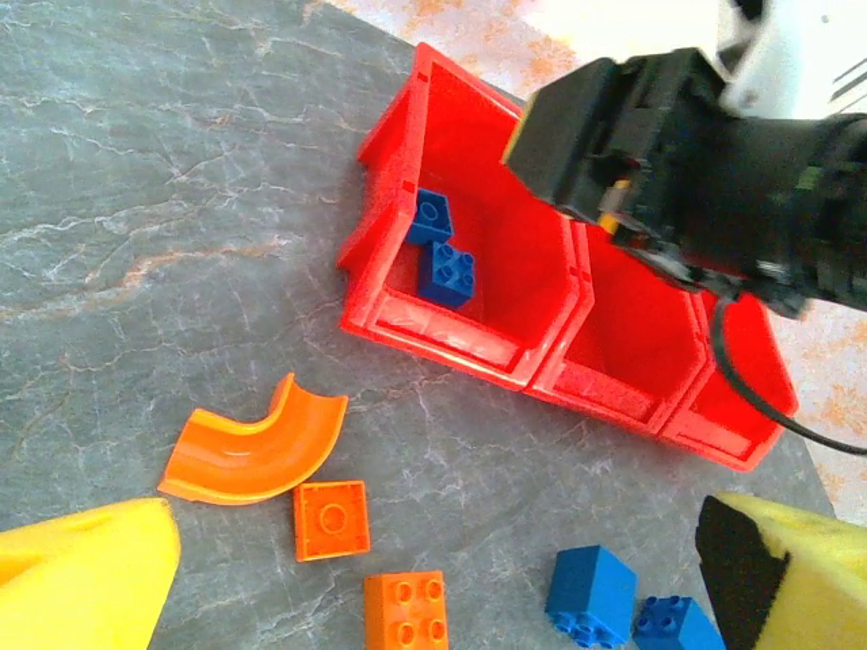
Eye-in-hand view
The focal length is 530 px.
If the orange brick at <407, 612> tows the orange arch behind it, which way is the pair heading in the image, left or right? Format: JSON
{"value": "right"}

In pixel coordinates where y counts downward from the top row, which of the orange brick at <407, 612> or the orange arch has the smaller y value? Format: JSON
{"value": "the orange arch"}

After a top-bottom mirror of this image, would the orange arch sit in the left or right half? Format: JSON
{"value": "left"}

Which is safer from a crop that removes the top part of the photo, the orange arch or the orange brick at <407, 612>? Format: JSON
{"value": "the orange brick"}

